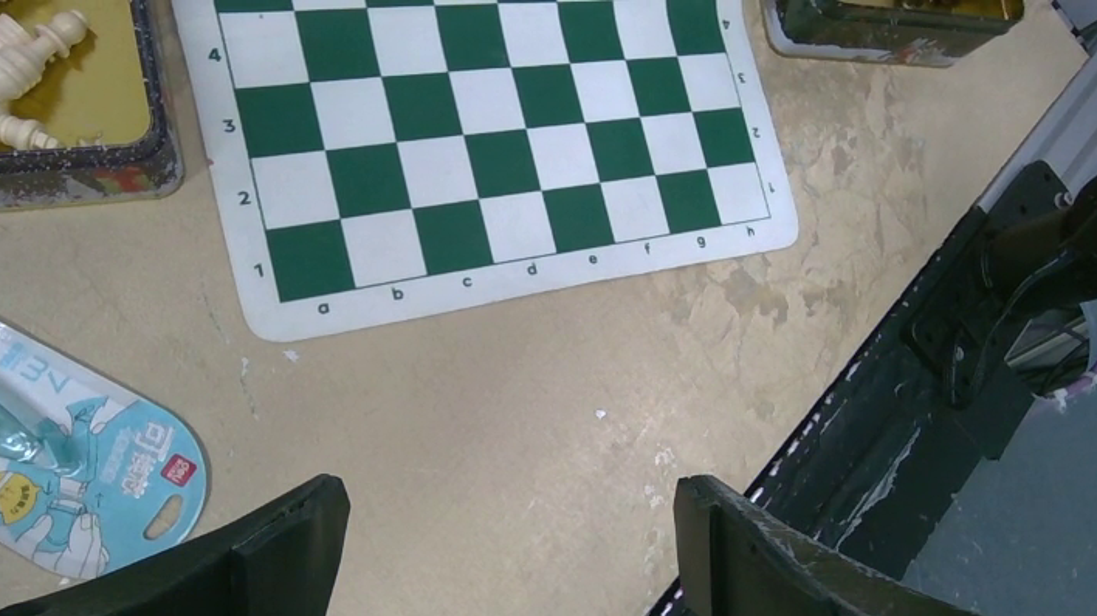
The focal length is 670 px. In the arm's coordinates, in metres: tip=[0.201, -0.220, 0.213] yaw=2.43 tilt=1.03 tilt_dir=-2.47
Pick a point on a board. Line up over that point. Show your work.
Board: at (478, 150)
Going straight down, the gripper lands at: (419, 491)
Offset right in the picture ≈ 0.024 m
Offset up in the picture ≈ 0.185 m
Picture right, in the arm's axes = (cos(yaw), sin(yaw)) = (cos(2.43), sin(2.43)) = (-0.757, 0.653)
Picture up, in the arm's axes = (-sin(yaw), cos(yaw)) = (-0.653, -0.757)
Move = offset right × picture right + offset up × picture up = 0.024 × (-0.757, 0.653) + 0.185 × (-0.653, -0.757) = (-0.139, -0.124) m
New position = tip + move = (0.201, -0.220) + (-0.139, -0.124) = (0.062, -0.344) m
Distance to move = √((-0.139)² + (-0.124)²) = 0.186 m
Lined up already (within 0.02 m)? 0.186 ≥ 0.02, so no
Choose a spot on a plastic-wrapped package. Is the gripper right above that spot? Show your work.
Plastic-wrapped package: at (34, 449)
Going straight down, the gripper lands at: (419, 491)
Offset right in the picture ≈ -0.162 m
Offset up in the picture ≈ 0.016 m
Picture right, in the arm's axes = (cos(yaw), sin(yaw)) = (cos(2.43), sin(2.43)) = (-0.757, 0.653)
Picture up, in the arm's axes = (-sin(yaw), cos(yaw)) = (-0.653, -0.757)
Move = offset right × picture right + offset up × picture up = -0.162 × (-0.757, 0.653) + 0.016 × (-0.653, -0.757) = (0.112, -0.118) m
New position = tip + move = (0.201, -0.220) + (0.112, -0.118) = (0.313, -0.338) m
Distance to move = √(0.112² + (-0.118)²) = 0.163 m
Lined up (within 0.02 m)? 0.163 ≥ 0.02, so no
